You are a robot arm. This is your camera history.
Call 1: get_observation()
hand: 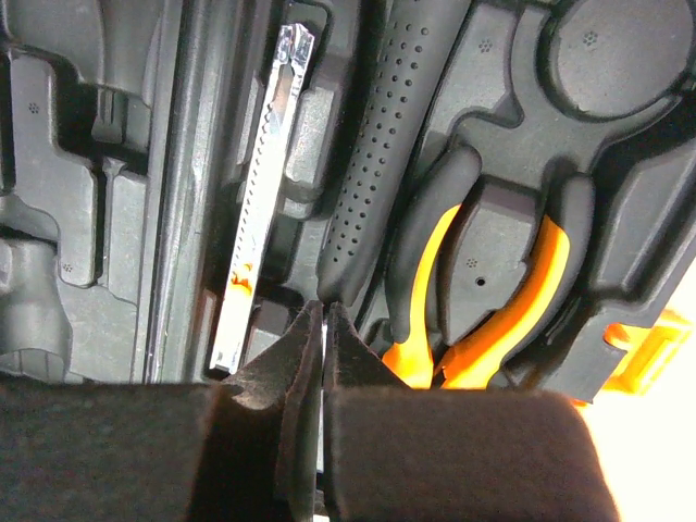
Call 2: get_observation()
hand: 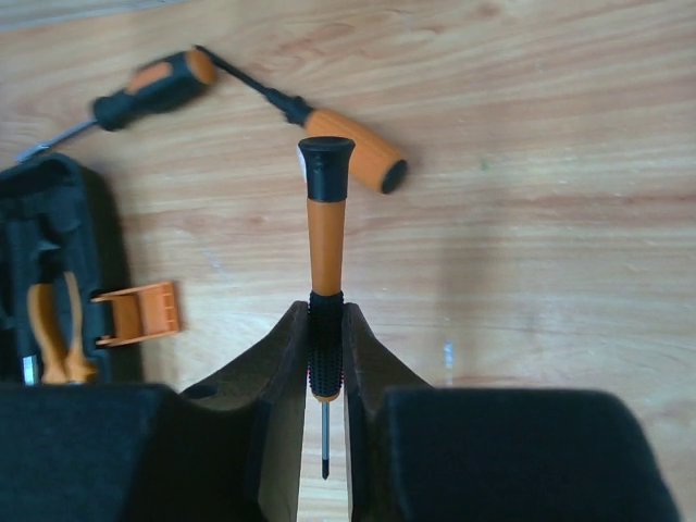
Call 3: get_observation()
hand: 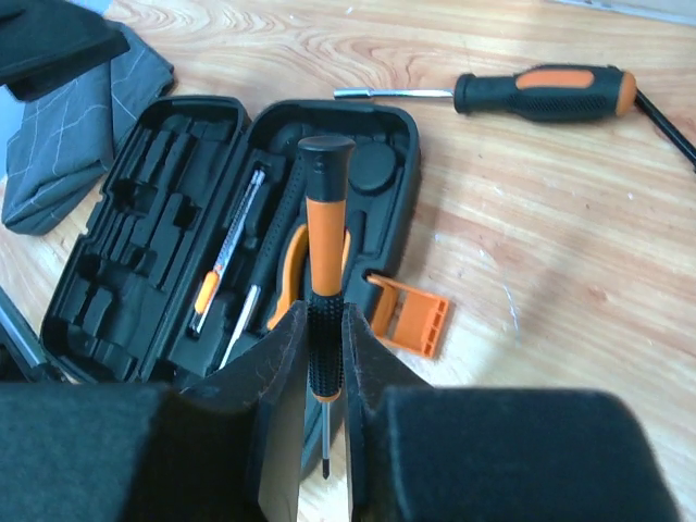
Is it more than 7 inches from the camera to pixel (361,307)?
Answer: yes
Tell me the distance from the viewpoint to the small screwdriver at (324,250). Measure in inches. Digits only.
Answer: 5
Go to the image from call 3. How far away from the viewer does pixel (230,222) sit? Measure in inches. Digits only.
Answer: 12
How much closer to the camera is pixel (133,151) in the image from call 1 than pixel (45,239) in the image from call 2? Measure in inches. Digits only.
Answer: 6
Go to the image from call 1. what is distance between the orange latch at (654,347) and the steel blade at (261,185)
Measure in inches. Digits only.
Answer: 6
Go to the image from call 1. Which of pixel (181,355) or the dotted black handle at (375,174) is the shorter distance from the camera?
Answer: dotted black handle at (375,174)
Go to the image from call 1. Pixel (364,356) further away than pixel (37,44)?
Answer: no
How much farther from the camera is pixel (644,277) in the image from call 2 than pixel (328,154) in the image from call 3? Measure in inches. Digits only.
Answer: 3
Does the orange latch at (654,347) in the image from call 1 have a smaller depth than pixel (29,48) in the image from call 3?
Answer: yes
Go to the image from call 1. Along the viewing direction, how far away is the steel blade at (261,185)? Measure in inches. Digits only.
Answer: 5
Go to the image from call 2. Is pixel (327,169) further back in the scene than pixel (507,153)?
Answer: no
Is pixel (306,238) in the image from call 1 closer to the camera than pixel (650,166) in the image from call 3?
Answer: yes
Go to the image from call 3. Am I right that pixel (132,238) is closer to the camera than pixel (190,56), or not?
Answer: yes
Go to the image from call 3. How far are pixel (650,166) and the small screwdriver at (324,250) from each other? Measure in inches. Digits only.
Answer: 8
